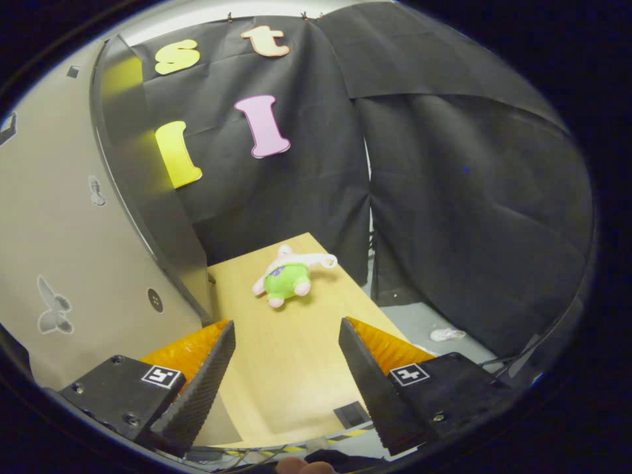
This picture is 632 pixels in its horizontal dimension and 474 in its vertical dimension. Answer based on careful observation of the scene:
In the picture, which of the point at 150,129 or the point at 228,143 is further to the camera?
the point at 228,143

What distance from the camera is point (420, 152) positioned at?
2.281ft

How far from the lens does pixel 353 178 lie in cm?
94.0

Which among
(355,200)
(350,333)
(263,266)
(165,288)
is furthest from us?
(355,200)

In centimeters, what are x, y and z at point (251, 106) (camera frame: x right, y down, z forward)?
(-23.2, -59.3, 66.5)

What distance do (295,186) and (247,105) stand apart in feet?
1.449

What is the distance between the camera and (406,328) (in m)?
1.012

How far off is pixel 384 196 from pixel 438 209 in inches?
11.01

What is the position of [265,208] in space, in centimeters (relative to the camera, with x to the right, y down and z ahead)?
(-20.3, -13.3, 83.8)

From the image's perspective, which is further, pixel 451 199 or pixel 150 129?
pixel 451 199

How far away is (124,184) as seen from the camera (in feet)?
0.627

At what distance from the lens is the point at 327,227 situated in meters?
0.979

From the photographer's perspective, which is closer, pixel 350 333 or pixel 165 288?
pixel 350 333

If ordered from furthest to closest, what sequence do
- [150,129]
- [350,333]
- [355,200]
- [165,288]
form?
[355,200]
[150,129]
[165,288]
[350,333]

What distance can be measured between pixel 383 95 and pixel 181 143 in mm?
848

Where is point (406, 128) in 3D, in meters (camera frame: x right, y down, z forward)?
(0.377, -0.480, 0.683)

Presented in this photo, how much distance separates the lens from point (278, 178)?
814 mm

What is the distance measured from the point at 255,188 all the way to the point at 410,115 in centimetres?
71.4

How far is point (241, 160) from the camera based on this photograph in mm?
734

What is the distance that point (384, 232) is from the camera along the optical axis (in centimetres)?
104.9

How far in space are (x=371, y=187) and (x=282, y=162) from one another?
1.466 feet

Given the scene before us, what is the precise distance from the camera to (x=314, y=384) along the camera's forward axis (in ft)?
1.024

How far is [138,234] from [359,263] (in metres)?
1.086
